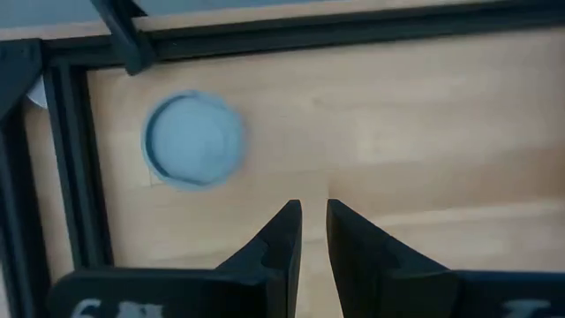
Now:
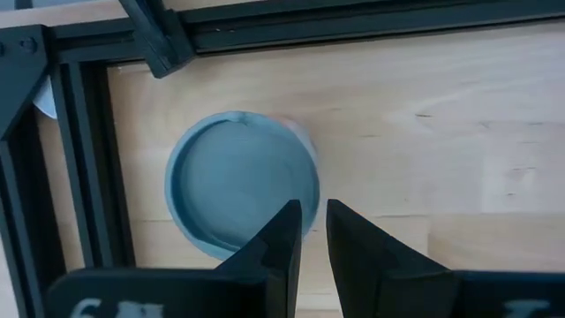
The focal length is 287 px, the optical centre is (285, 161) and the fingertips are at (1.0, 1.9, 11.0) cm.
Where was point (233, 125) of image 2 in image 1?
[188, 101]
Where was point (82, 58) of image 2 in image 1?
[71, 63]
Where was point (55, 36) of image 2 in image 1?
[49, 47]
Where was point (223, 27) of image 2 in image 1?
[180, 42]
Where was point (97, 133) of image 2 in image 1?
[79, 120]
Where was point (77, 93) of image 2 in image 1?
[65, 88]
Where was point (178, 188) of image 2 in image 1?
[150, 145]
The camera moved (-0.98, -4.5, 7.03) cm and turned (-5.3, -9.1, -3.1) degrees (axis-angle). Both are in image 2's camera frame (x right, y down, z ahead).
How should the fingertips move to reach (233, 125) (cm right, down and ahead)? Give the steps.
Match in image 1: (188, 101)
Lens distortion: small
Without the rotation = (188, 101) rotated by (5.3, 9.1, 3.1) degrees = (239, 72)
Shift in y = 72 - 125 = -53 px
Pixels from centre = 72 - 161 = -89 px
Depth = (focal length × move down - pixels from centre × move ahead) / shift = (287 × (-4.5) - (-89) × 7.03) / (-53) = (-1291.5 - (-625.67)) / (-53) = -665.83 / (-53) = 12.6 cm
Right of the camera = (x - centre x) × depth / focal length = (233 - 285) × 12.6 / 287 = -2.3 cm
Down from the camera = (y - centre y) × depth / focal length = (125 - 161) × 12.6 / 287 = -1.6 cm
From the fingertips = (right, down, depth) - fingertips = (-2.3, -1.6, 12.6) - (1.0, 1.9, 11.0) = (-3.3, -3.5, 1.6) cm
Between the fingers? no
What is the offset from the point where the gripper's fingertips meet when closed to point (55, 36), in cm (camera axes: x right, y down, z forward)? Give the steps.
Match in image 1: (49, 47)
Lens distortion: small
Without the rotation = (49, 47) rotated by (5.3, 9.1, 3.1) degrees = (116, 18)
Shift in x = 116 - 55 = 61 px
Pixels from centre = 116 - 285 = -169 px
Depth = (focal length × move right - pixels from centre × move ahead) / shift = (287 × (-0.98) - (-169) × 7.03) / 61 = (-281.26 - (-1188.07)) / 61 = 906.81 / 61 = 14.9 cm
Right of the camera ≈ -12.1 cm
Down from the camera ≈ -6.6 cm
From the fingertips = (right, down, depth) - fingertips = (-12.1, -6.6, 14.9) - (1.0, 1.9, 11.0) = (-13.1, -8.5, 3.9) cm
Between the fingers? no
